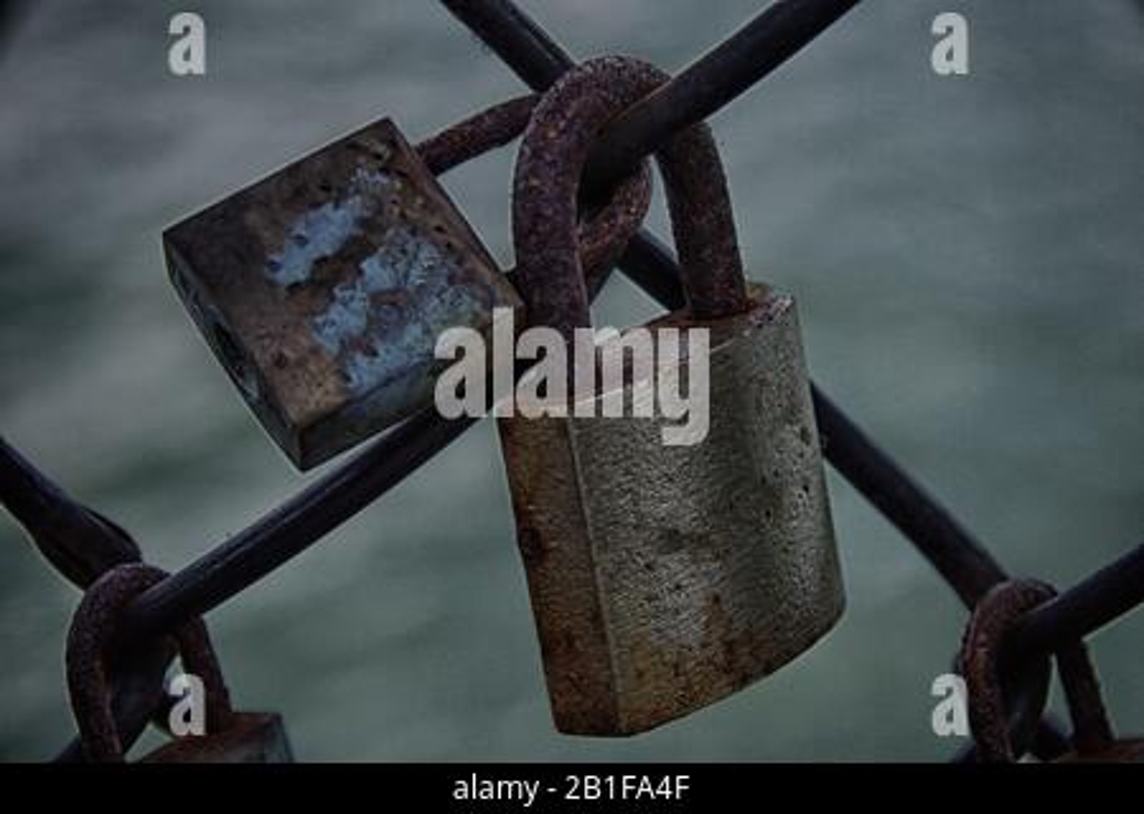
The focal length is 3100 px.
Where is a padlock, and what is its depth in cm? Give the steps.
Location: (641, 502)
Opposite edges: (616, 59), (692, 705)
Span in pixels = sqrt((692 - 616)^2 + (705 - 59)^2) = 650 px
Physical span ≈ 7.0 cm
Distance = focal length * physical span / span in pixels = 3100 * 7.0 / 650 = 33.4 cm
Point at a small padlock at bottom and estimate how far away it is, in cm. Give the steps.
Location: (232, 744)
Opposite edges: (141, 761), (286, 736)
Span in pixels = sqrt((286 - 141)^2 + (761 - 736)^2) = 147 px
Physical span ≈ 1.9 cm
Distance = focal length * physical span / span in pixels = 3100 * 1.9 / 147 = 40.1 cm
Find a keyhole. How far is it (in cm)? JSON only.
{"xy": [235, 359], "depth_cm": 32.1}
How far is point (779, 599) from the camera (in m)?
0.344
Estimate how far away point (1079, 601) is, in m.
0.373
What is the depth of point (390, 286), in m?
0.317
